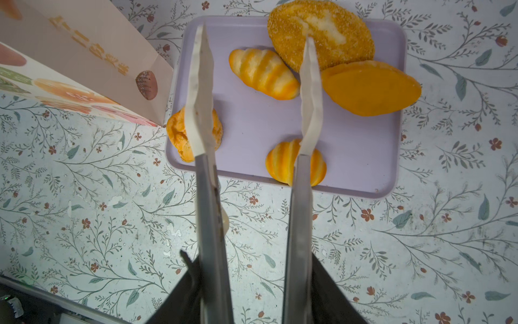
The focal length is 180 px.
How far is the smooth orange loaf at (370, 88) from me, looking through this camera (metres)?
0.247 m
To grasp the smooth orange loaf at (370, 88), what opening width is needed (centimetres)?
7.3 cm
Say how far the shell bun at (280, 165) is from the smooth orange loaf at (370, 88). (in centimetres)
15.7 cm
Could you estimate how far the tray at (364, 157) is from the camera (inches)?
11.3 in
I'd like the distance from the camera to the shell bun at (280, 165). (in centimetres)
26.4 cm
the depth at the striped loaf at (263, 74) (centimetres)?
28.6 cm
